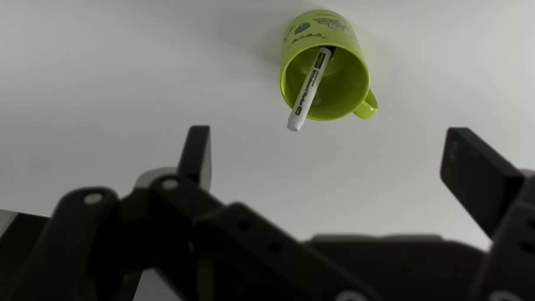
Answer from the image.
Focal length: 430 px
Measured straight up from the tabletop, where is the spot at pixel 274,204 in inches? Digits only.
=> 0.0
